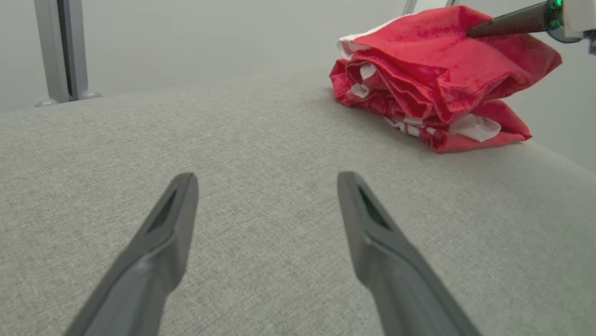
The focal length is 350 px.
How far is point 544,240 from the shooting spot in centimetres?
28.0

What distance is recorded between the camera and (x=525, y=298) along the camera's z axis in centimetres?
22.4

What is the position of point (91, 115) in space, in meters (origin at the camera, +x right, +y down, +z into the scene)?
(-0.175, -0.044, 0.284)

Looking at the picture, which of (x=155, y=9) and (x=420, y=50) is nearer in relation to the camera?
(x=420, y=50)

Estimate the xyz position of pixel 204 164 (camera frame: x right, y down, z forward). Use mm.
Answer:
(-67, -2, 250)

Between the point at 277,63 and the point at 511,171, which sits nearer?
the point at 511,171

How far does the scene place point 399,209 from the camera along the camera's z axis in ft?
0.842

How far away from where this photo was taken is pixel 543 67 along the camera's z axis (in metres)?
0.347

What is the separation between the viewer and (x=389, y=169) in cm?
30.2

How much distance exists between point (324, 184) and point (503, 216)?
0.492 feet

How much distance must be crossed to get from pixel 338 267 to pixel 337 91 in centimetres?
26.1

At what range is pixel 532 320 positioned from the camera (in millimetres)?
212

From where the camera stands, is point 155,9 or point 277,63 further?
point 277,63

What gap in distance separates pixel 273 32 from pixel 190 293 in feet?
2.469

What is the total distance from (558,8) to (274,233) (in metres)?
0.323

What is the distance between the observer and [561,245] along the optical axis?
283 mm

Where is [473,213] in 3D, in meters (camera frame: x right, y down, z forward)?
(0.135, 0.035, 0.280)

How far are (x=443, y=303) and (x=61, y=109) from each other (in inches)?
12.84

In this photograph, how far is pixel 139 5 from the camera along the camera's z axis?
1.872ft

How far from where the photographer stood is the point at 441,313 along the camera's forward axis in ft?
0.210

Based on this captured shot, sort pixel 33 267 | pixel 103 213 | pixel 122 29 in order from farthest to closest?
pixel 122 29 → pixel 103 213 → pixel 33 267

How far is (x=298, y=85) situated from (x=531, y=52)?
24.9 centimetres

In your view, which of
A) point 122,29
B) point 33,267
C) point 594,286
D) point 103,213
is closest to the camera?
point 33,267
